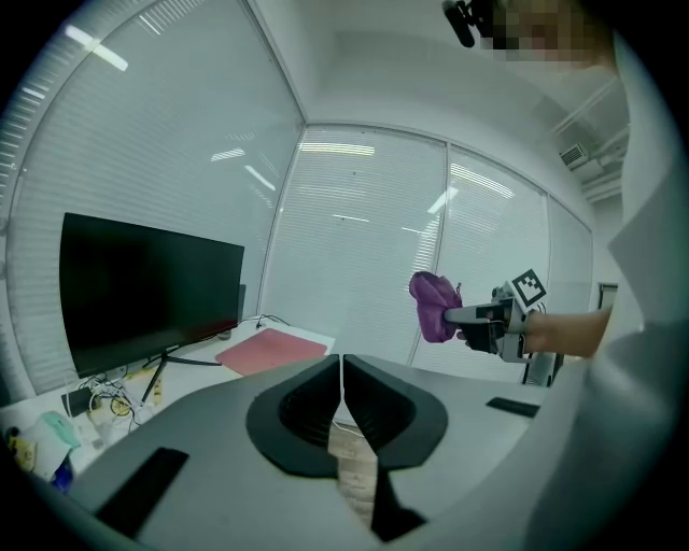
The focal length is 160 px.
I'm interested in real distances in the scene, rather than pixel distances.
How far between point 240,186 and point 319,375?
1001 millimetres

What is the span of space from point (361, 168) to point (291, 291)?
103.2 cm

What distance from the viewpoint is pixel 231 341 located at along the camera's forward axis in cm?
68.8

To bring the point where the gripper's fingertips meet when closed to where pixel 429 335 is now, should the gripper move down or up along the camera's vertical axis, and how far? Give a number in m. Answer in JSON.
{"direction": "down", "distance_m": 0.064}

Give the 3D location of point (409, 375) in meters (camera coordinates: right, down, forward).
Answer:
(0.035, 0.052, 0.074)

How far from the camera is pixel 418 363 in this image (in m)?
1.014

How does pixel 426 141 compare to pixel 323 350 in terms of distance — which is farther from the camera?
pixel 426 141

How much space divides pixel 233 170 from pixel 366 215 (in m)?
0.834

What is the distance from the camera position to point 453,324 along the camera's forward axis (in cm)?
26.0

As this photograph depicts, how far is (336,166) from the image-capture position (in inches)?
42.61

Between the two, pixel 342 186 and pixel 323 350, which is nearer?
pixel 323 350

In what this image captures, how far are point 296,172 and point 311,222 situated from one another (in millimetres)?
449

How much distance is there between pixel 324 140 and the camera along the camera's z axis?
43.08 inches

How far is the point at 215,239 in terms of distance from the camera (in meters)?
0.670

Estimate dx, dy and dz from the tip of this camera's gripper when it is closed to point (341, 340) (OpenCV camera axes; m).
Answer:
(-0.010, 0.400, 0.978)

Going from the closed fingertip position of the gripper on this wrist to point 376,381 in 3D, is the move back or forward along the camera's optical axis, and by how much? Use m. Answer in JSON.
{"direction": "back", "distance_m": 0.038}

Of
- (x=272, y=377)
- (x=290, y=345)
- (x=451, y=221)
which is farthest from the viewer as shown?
(x=451, y=221)

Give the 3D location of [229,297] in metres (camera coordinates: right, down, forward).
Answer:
(-0.470, 0.092, 0.600)

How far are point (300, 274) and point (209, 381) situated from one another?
82.5 cm

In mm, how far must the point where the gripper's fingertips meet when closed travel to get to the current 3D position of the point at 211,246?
615

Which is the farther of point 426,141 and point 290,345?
point 426,141

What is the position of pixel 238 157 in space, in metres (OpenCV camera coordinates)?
(-0.532, -0.608, 0.642)

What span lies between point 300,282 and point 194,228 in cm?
72.1

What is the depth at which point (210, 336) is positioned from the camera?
1.674ft

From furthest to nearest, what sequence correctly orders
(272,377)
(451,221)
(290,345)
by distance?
(451,221) → (290,345) → (272,377)

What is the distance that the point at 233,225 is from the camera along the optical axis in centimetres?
76.1

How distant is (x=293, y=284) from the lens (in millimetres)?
1132
